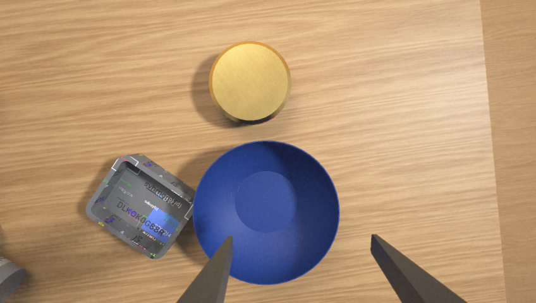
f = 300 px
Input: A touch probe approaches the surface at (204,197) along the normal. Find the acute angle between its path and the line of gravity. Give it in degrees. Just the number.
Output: 61
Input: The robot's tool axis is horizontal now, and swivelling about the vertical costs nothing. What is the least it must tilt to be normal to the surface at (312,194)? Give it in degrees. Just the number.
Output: 50
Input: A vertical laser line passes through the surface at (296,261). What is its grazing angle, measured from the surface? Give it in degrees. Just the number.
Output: 30
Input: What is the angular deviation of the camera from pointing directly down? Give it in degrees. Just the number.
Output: 4
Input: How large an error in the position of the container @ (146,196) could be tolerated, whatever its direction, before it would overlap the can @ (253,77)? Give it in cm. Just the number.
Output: 9
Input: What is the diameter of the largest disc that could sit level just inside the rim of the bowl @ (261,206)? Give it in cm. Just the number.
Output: 14
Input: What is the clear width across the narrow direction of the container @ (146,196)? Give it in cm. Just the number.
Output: 7
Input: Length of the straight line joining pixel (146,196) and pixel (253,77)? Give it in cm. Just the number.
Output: 18
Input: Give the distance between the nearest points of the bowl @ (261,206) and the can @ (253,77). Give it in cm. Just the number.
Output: 2
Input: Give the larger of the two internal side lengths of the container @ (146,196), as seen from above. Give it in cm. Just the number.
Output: 9
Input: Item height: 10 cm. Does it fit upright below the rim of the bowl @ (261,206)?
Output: Nope
